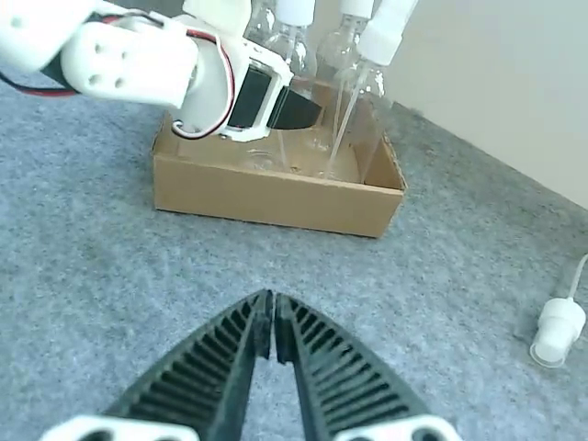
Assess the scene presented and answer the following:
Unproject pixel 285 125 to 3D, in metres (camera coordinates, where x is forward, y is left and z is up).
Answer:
(0.237, 0.011, 0.055)

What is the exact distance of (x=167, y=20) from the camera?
0.549ft

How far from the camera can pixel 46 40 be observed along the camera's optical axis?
0.424 feet

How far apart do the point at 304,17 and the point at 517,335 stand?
22.3cm

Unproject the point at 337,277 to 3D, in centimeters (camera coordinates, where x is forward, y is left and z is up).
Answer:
(25.1, -2.0, -3.4)

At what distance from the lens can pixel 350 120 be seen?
0.858ft

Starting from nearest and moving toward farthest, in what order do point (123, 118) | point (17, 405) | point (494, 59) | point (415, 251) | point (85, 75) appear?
point (85, 75), point (17, 405), point (415, 251), point (123, 118), point (494, 59)

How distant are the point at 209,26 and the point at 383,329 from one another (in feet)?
0.586

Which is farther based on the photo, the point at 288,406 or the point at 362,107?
the point at 362,107

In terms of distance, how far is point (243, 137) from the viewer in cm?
22.1

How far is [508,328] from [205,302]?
180 millimetres

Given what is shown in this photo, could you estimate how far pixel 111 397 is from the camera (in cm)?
17.2

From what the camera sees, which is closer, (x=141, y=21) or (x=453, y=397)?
(x=141, y=21)

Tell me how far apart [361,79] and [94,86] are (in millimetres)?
152

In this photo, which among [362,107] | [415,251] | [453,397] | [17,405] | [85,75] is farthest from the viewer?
[415,251]

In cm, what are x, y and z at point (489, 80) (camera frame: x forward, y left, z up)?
(40.4, -18.0, 13.6)

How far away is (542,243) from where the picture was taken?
1.075 feet

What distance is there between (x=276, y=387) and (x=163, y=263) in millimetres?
92

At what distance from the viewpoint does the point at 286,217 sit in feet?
0.868

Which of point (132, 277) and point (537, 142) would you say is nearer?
point (132, 277)

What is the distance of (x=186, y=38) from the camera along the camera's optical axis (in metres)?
0.170

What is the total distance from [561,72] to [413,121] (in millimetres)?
137

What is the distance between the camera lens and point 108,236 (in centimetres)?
23.3
